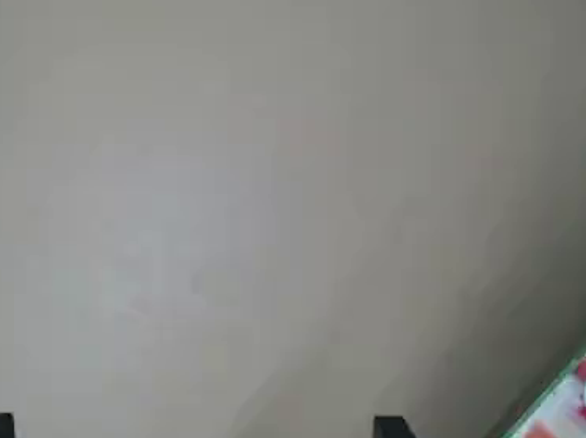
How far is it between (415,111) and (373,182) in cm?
7.6

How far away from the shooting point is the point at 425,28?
0.580m

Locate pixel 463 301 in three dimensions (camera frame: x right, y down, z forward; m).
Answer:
(0.158, 0.077, 0.587)

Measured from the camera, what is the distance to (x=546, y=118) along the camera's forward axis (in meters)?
0.576

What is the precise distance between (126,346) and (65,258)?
0.364 ft

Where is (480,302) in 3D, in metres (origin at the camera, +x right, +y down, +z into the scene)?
(0.173, 0.079, 0.586)

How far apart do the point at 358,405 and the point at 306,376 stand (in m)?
0.057

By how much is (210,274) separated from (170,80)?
0.197 metres

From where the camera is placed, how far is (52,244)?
2.005 feet

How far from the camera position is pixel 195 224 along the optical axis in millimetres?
601

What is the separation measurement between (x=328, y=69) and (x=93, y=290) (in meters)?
0.323

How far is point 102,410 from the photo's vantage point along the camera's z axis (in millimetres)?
614

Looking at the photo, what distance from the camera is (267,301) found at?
599 mm

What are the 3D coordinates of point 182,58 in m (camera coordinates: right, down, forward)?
(-0.110, -0.159, 0.595)

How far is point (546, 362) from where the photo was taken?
0.584 meters

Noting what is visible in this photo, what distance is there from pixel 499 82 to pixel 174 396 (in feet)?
1.429

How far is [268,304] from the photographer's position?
0.599m

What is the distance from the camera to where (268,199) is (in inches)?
23.43
